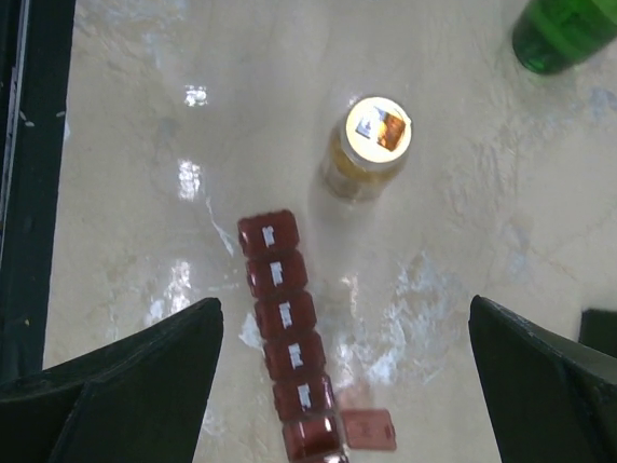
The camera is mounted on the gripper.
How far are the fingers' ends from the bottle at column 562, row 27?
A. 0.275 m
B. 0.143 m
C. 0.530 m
A. 0.275 m
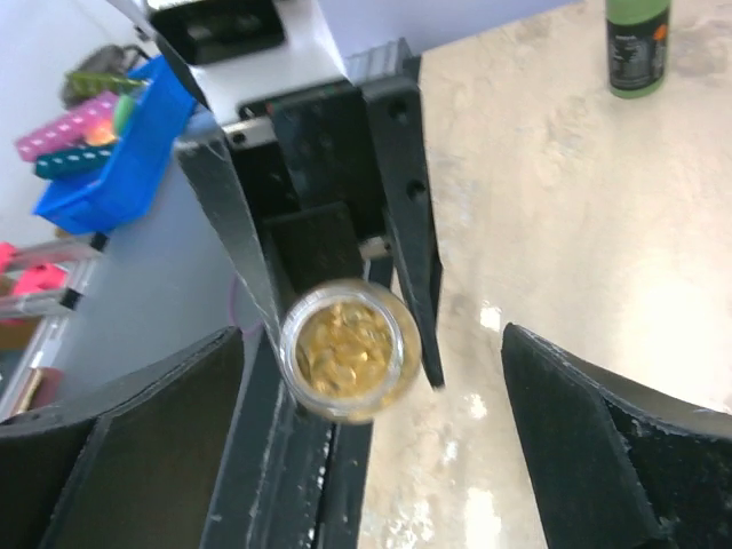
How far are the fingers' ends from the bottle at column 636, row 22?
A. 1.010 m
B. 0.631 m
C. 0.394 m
C. 0.394 m
